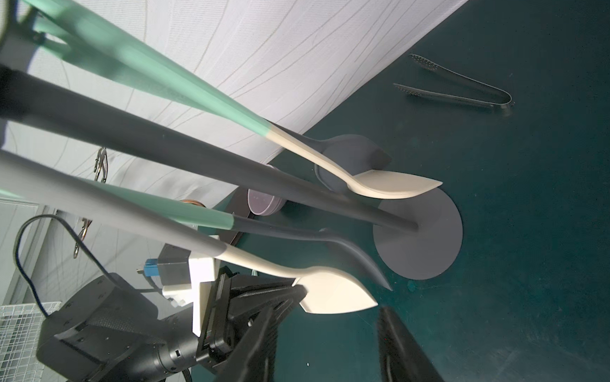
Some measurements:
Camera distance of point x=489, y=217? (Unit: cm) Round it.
30 cm

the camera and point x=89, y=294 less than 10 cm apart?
nope

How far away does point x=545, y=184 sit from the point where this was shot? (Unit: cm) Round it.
27 cm

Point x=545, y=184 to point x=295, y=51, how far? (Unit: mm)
426 mm

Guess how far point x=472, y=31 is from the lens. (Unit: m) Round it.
0.36 m

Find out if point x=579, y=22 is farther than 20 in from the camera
nope

